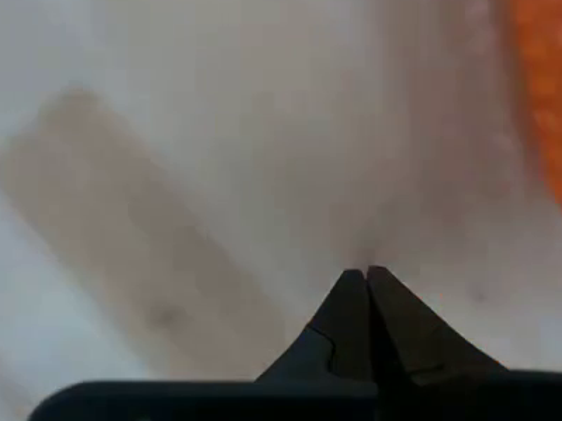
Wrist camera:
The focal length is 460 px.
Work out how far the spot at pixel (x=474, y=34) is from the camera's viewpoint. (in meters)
about 0.10 meters
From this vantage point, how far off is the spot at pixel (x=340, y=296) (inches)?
about 3 inches
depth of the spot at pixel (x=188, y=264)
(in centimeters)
about 12 centimeters
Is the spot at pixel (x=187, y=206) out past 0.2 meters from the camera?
no
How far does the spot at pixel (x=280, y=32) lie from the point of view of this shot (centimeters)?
about 11 centimeters
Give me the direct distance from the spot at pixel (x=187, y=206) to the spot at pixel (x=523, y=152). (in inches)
about 3 inches
